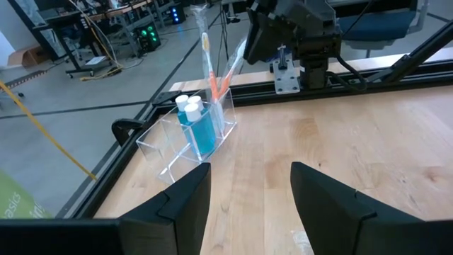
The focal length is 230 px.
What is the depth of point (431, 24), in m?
2.69
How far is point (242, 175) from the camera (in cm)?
34.3
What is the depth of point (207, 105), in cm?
38.0
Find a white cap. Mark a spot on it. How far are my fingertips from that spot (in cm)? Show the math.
Where the fingertips would meet: at (249, 170), depth ≈ 11.0 cm
White cap: at (191, 109), depth ≈ 35.2 cm
Ahead = object depth - fingertip depth = 35.2 - 11.0 = 24.2 cm
Right of the fingertips ≈ -6.7 cm
Down from the fingertips ≈ -5.0 cm
Distance = √(ahead² + right² + down²) = √(24.2² + (-6.7)² + (-5.0)²) = 25.6 cm
